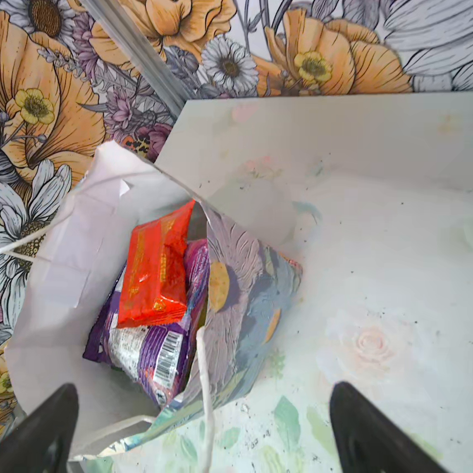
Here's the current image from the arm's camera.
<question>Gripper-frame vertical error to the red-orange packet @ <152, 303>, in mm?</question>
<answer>Down by 51 mm</answer>
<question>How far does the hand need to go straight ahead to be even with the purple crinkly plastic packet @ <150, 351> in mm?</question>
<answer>95 mm</answer>
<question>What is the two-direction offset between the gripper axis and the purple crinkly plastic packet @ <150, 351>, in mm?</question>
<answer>Left by 40 mm, then down by 82 mm</answer>
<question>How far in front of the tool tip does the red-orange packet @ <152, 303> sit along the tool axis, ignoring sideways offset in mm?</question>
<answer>111 mm</answer>
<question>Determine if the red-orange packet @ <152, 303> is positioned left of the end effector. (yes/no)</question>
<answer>Yes</answer>
